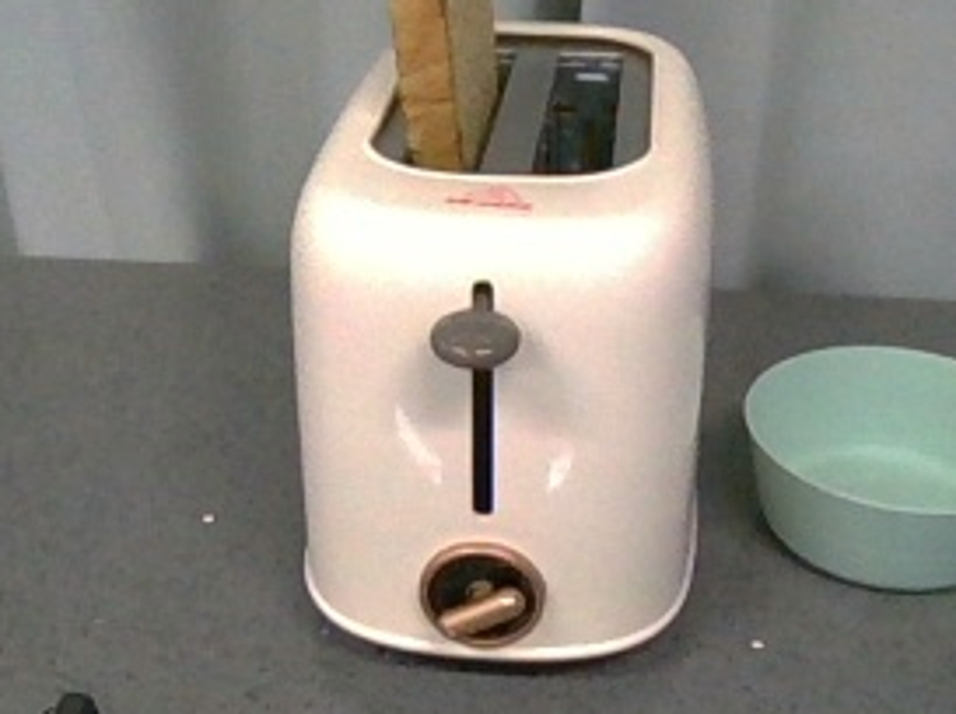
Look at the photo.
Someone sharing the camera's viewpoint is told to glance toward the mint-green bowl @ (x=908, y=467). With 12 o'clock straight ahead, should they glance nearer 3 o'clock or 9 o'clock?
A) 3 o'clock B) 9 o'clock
A
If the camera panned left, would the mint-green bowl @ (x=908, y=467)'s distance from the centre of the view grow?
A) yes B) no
A
